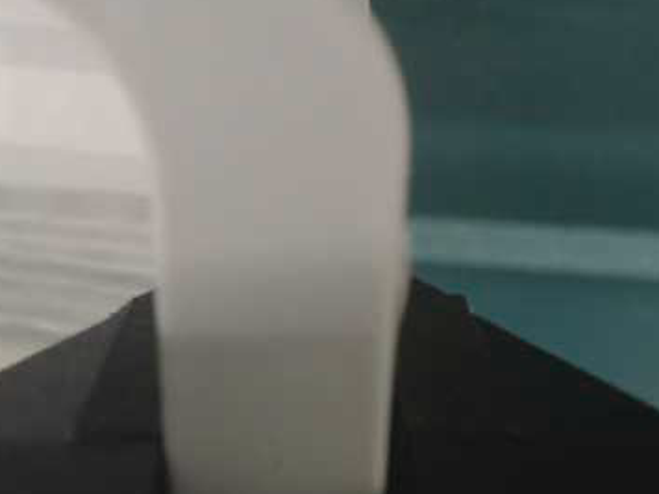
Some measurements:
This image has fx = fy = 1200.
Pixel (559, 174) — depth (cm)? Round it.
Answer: 29 centimetres
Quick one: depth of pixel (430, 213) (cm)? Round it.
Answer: 30 centimetres
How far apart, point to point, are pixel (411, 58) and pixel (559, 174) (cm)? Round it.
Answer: 4 centimetres
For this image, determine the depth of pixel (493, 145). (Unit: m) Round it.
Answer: 0.29 metres
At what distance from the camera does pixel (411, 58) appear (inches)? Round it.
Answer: 11 inches
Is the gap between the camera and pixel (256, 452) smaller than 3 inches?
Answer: no
